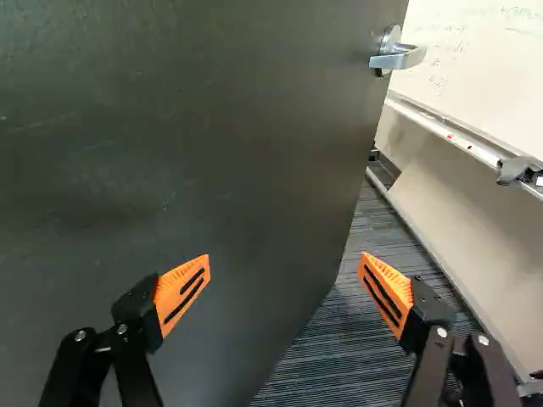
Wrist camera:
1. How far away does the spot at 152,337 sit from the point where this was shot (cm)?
11.4 cm
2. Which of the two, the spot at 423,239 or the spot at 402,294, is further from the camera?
the spot at 423,239
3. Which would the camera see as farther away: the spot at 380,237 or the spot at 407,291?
the spot at 380,237
